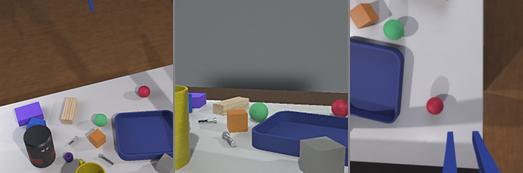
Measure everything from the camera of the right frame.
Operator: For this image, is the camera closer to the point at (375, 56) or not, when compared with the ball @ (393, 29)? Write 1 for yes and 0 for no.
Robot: 0
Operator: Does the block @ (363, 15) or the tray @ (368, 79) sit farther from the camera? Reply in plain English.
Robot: The tray.
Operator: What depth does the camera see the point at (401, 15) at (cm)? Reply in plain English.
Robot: 39 cm.
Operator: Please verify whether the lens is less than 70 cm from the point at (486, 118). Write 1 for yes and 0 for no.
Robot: 0
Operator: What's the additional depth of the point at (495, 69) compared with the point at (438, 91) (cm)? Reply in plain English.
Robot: Looks like 68 cm.
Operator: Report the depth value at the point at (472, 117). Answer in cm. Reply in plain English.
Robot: It's about 45 cm away.
